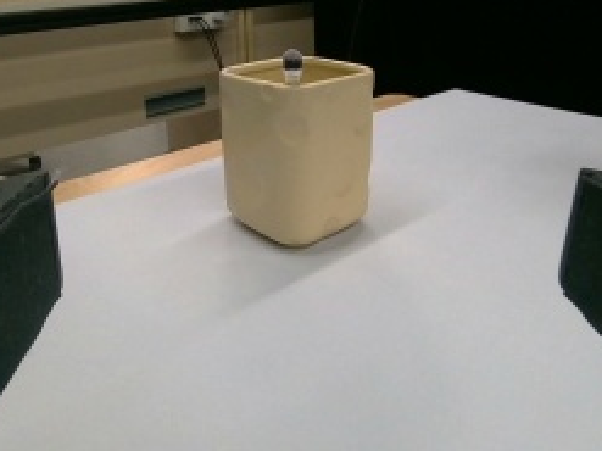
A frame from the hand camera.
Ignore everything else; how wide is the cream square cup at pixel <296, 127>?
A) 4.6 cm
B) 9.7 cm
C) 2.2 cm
B
